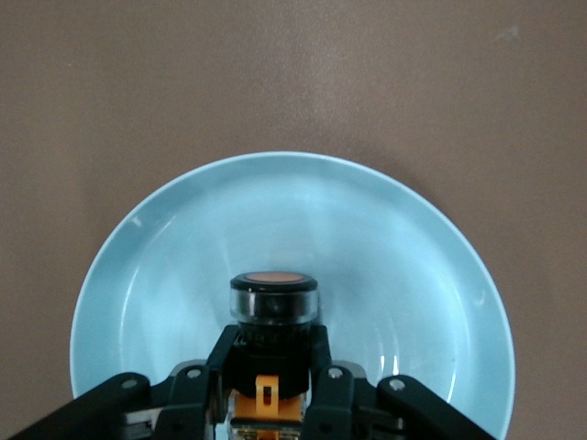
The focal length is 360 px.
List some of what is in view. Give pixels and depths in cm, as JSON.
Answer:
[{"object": "orange switch", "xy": [272, 298], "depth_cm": 12.8}]

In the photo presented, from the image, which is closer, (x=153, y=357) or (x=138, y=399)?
(x=138, y=399)

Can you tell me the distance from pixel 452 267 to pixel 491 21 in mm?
105

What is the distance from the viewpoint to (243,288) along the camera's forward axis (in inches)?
5.15

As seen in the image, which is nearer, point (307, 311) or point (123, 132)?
point (307, 311)

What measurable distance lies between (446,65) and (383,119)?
3.5cm

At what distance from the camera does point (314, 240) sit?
0.157 m

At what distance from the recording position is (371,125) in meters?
0.155

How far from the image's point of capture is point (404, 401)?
0.331 ft

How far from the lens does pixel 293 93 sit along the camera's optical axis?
6.15 inches

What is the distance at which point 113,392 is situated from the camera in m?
0.105

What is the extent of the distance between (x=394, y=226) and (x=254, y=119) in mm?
77

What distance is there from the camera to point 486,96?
15.1cm

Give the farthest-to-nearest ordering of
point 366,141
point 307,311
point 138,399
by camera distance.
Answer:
point 366,141 > point 307,311 > point 138,399

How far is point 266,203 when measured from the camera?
0.155 meters

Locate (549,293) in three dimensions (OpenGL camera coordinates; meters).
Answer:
(0.113, -0.031, -0.157)

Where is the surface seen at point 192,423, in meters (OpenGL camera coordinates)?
(-0.025, -0.049, -0.086)

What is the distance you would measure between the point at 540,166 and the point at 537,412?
113 mm
